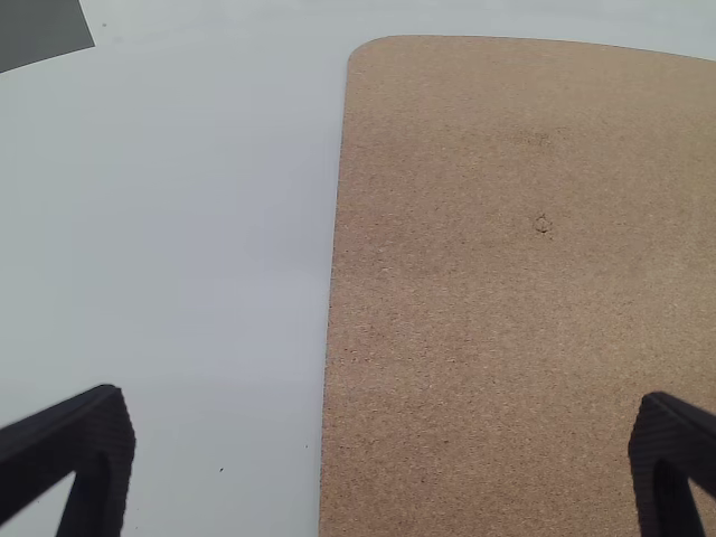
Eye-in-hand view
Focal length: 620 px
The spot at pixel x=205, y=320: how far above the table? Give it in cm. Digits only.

0.0

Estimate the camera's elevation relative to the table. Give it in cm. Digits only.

28.9

